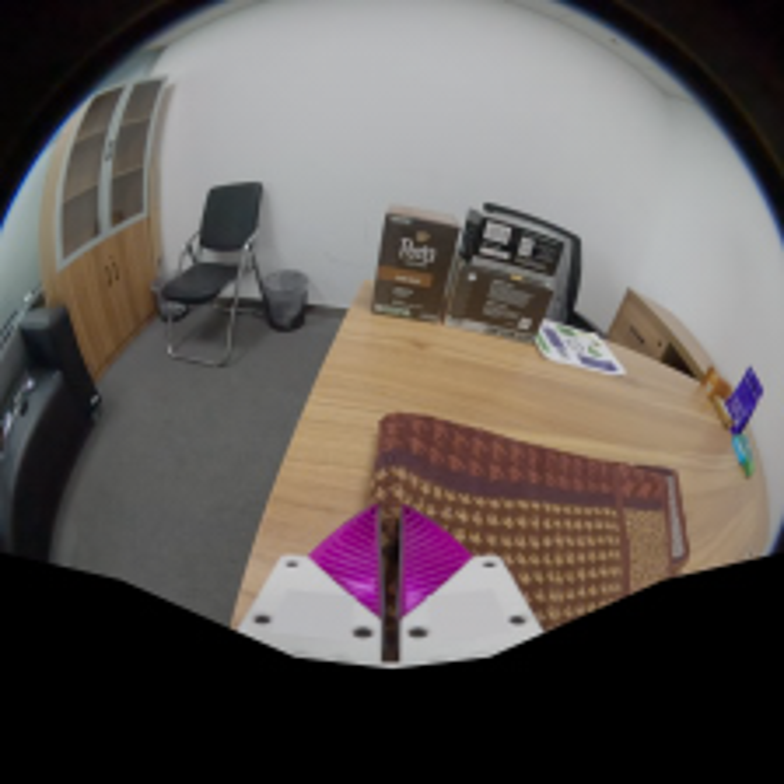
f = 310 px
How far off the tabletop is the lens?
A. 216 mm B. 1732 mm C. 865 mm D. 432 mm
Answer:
A.
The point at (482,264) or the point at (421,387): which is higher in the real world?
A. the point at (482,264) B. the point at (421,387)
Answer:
A.
